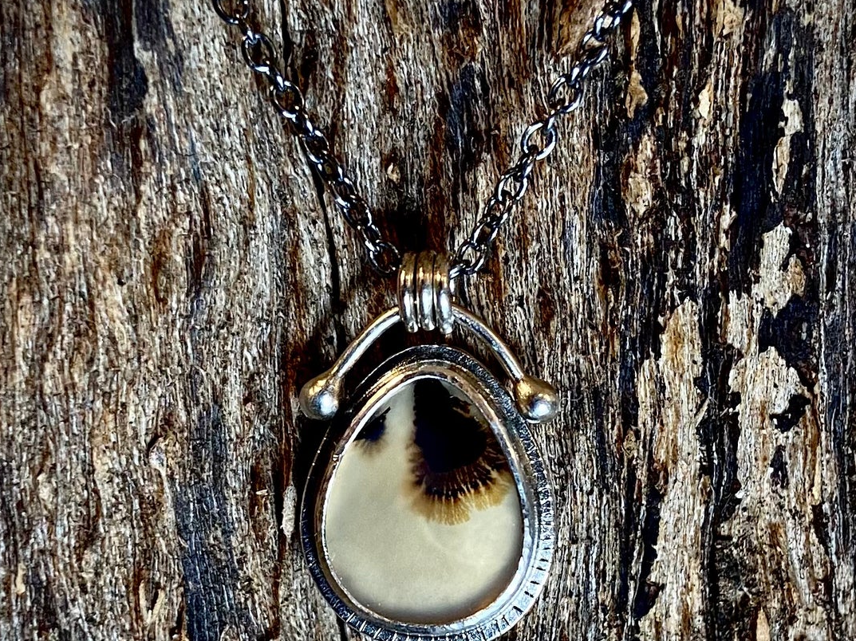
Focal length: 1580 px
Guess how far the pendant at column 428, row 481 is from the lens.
about 14.3 cm
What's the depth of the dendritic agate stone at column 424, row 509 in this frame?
about 14.3 cm
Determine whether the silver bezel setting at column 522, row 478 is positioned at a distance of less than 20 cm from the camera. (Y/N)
Y
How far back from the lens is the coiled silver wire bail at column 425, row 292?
about 13.9 cm
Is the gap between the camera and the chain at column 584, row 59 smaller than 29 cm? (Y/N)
Y
